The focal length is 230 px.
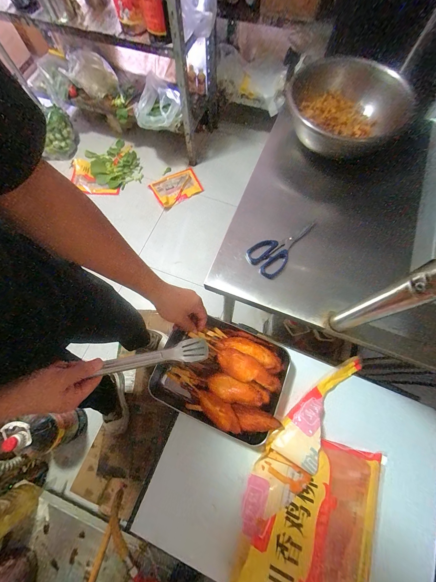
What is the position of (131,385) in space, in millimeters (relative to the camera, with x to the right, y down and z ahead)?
(-427, 467, 1145)

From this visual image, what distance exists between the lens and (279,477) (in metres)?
0.46

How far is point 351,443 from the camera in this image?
50.3 centimetres

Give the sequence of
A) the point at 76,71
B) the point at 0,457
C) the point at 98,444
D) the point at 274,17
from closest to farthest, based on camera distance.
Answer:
1. the point at 0,457
2. the point at 98,444
3. the point at 274,17
4. the point at 76,71

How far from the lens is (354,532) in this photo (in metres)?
0.41

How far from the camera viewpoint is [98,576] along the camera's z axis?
78.4 centimetres

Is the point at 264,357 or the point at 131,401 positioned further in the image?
the point at 131,401

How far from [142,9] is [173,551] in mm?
1879

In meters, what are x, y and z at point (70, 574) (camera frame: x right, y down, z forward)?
(-0.497, 0.952, 0.777)

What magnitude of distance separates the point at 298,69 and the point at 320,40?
37.6 centimetres

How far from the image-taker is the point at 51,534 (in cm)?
82.7

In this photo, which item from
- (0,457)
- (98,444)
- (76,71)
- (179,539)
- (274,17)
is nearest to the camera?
(179,539)

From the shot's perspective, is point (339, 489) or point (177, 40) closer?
point (339, 489)

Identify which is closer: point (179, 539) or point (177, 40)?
point (179, 539)

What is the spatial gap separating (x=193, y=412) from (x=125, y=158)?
1.78 m

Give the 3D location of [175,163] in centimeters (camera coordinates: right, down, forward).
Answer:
(-30.4, -89.7, 163.7)

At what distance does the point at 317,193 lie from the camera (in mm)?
701

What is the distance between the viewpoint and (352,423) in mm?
521

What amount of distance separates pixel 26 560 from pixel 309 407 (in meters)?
1.10

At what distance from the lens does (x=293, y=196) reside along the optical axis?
74.0 centimetres

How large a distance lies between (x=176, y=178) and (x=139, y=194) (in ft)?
0.89

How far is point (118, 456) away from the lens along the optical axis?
104.4 centimetres

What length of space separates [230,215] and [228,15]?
1.22 meters
